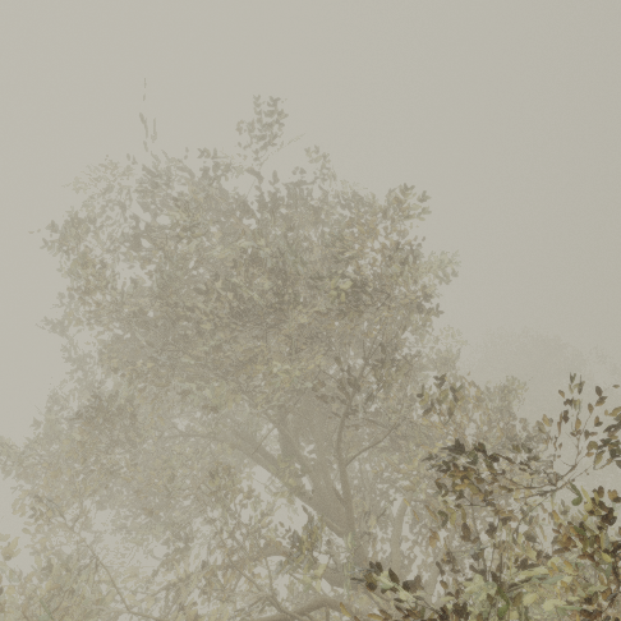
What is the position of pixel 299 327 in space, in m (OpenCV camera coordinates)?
(-0.16, 0.27, 6.60)

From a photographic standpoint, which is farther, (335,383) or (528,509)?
(335,383)

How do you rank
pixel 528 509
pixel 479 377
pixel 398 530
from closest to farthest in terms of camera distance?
pixel 528 509, pixel 398 530, pixel 479 377

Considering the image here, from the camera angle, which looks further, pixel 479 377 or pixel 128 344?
pixel 479 377

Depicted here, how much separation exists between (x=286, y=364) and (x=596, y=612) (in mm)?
4252

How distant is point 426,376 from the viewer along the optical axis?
1091 centimetres

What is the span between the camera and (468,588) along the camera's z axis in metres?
4.78

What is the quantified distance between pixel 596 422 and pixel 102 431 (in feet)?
26.1

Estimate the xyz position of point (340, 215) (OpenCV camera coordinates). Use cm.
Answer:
(67, -209, 881)

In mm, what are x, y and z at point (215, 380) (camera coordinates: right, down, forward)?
(-1615, 1185, 7256)

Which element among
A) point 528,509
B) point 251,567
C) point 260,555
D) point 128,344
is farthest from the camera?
point 128,344

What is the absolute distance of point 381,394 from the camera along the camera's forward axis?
9134 millimetres

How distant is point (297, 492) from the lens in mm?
7518

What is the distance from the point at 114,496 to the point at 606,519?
9.52 m

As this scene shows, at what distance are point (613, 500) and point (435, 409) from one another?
2.22m

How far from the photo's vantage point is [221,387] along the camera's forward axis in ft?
23.1

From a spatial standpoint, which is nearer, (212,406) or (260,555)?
(212,406)

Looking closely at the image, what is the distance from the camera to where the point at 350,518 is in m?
7.29

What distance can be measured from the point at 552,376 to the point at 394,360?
28619mm

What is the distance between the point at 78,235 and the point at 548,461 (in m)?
11.0

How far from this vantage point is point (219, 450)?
7882 mm

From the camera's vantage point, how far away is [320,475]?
28.7ft

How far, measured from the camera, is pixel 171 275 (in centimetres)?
638
